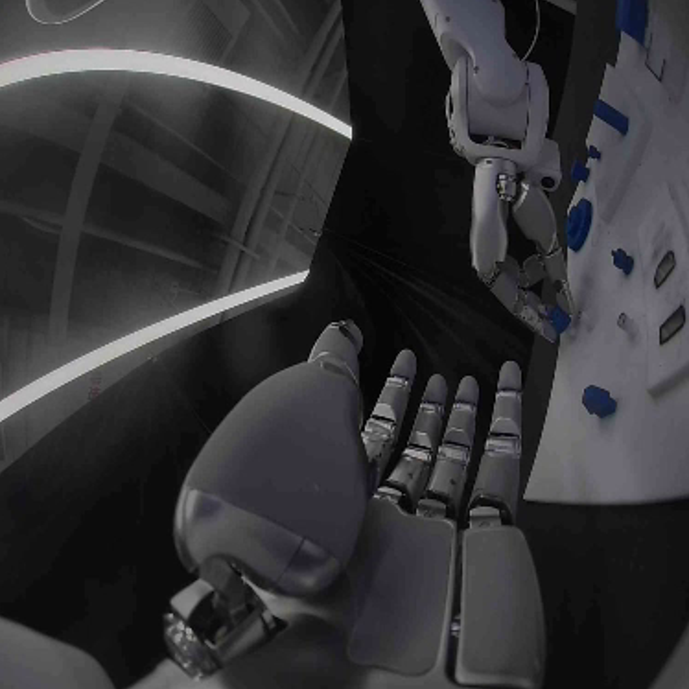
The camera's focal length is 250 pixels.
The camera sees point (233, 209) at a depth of 2.1 metres.
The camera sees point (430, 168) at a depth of 1.1 metres.
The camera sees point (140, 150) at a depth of 1.2 metres.
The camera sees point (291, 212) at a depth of 2.7 metres.
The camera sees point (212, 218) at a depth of 2.0 metres.
